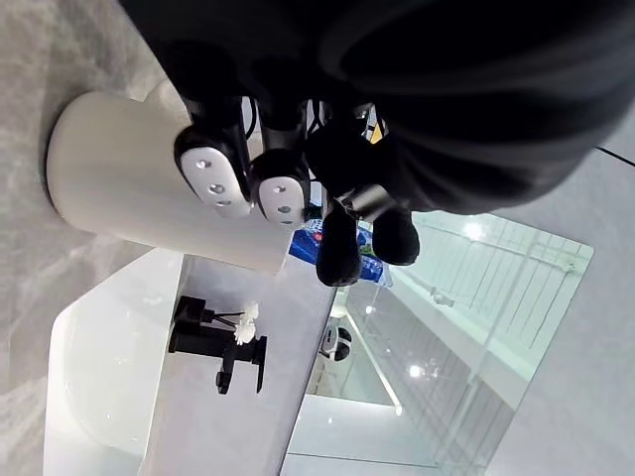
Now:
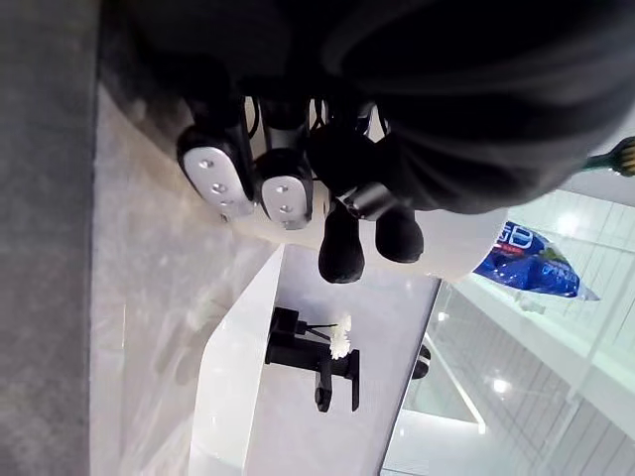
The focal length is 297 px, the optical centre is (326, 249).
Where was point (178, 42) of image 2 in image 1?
on the gripper
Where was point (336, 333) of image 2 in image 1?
[242, 320]
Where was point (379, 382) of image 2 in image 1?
[287, 366]
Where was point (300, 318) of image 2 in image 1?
[207, 307]
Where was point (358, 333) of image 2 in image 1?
[267, 321]
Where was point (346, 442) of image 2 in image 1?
[255, 425]
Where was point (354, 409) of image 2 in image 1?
[258, 390]
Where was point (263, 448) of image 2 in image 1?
[170, 437]
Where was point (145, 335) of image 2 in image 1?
out of view
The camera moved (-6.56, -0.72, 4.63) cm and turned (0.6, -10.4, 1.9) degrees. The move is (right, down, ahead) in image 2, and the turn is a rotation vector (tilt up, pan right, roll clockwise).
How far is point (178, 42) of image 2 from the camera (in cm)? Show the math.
Match in image 1: it moves with the camera, so can't triangulate
Depth by eye ≈ 6.0 cm
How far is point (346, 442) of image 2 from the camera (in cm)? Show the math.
Match in image 1: (255, 425)
Lens distortion: small
With the camera's turn undone = (255, 425) rotated by (-0.6, 10.4, -1.9) degrees = (316, 426)
Shift in x = 316 - 346 = -30 px
Pixels from centre = 316 - 326 = -10 px
Depth = (focal length × move right - pixels from centre × move ahead) / shift = (297 × (-6.56) - (-10) × 4.63) / (-30) = (-1948.32 - (-46.3)) / (-30) = -1902.02 / (-30) = 63.4 cm
